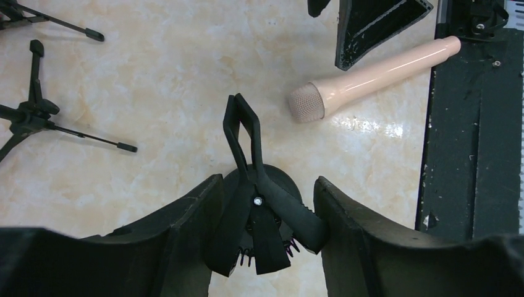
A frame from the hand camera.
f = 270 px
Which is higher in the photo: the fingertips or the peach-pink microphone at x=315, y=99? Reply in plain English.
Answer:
In the photo, the peach-pink microphone at x=315, y=99 appears higher than the fingertips.
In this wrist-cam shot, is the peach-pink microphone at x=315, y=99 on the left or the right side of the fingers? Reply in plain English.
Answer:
Easy: right.
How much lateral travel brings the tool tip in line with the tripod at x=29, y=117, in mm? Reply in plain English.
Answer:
Roughly 276 mm left for the tripod at x=29, y=117.
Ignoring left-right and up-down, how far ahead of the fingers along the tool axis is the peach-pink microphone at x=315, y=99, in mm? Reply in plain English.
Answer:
161 mm.
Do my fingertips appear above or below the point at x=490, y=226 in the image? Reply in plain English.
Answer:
The fingertips appear above the point at x=490, y=226 in the image.
